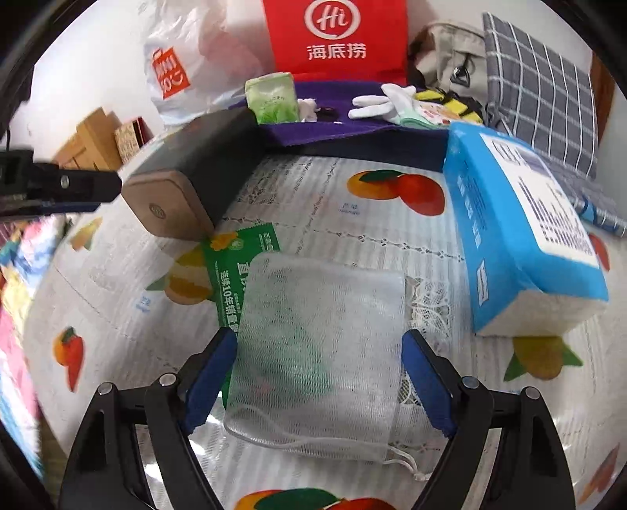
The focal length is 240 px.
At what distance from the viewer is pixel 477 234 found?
11.8 centimetres

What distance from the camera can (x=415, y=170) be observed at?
202mm

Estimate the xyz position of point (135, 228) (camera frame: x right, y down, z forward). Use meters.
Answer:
(-0.195, -0.041, 0.200)

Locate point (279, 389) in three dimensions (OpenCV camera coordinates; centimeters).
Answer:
(-2.0, 6.2, 10.9)

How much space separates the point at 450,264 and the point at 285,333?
0.113 m

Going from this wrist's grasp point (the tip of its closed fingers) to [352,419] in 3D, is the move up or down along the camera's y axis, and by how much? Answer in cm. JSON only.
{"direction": "down", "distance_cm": 3.7}

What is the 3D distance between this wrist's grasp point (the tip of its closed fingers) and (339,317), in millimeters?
14

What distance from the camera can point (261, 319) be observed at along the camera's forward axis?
0.130 m

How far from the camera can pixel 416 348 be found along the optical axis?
0.305ft

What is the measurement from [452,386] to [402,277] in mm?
83

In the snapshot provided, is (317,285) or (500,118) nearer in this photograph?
(317,285)

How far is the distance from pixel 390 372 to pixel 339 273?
0.215 ft

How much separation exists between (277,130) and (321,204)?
9.6 cm

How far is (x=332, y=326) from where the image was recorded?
12.7 centimetres

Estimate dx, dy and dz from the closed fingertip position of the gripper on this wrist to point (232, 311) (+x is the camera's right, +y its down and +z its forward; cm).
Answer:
(-5.1, -1.0, 0.5)

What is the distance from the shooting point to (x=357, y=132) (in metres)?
0.184

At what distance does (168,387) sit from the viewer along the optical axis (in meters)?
0.061

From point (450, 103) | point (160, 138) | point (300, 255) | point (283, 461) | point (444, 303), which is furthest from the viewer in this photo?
point (160, 138)

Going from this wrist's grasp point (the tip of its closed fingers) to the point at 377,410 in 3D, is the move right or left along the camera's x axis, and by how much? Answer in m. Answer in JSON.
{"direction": "right", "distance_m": 0.027}

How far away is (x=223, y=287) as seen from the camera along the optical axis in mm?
145

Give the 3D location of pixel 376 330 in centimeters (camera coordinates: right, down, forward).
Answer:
(3.1, 3.4, 12.4)

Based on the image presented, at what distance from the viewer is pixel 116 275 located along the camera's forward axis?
0.165 metres

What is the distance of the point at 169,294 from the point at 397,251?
161 millimetres

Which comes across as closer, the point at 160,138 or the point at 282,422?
the point at 282,422

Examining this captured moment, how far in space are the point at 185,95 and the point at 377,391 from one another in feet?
1.605

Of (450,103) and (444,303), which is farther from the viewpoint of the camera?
(450,103)

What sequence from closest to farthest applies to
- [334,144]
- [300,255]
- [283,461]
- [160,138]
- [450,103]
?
[283,461] < [300,255] < [334,144] < [450,103] < [160,138]
